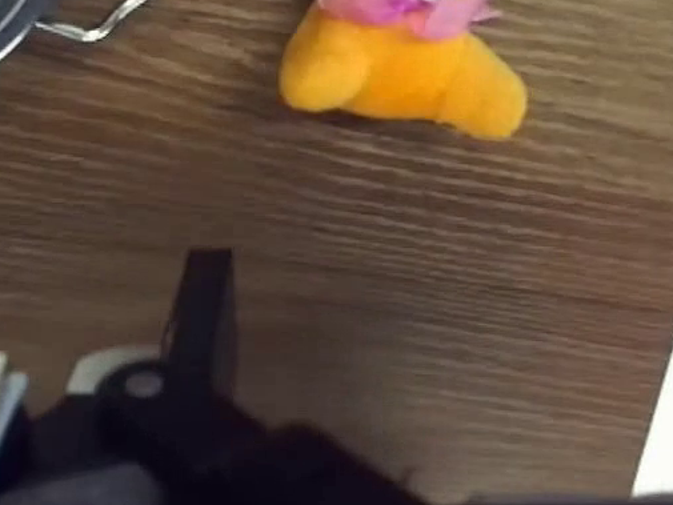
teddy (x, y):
<407, 44>
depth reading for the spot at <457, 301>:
264 millimeters
